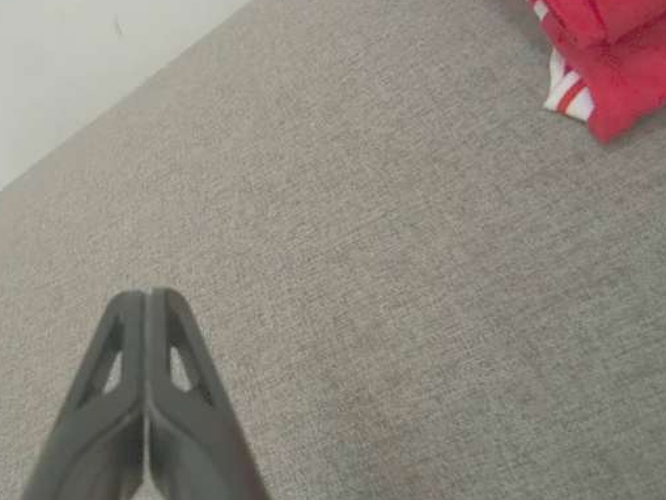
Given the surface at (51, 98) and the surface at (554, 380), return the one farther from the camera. The surface at (51, 98)
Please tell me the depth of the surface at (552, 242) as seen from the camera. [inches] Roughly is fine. 7 in
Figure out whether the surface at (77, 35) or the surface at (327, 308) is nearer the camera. The surface at (327, 308)
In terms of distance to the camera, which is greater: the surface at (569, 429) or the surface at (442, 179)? The surface at (442, 179)
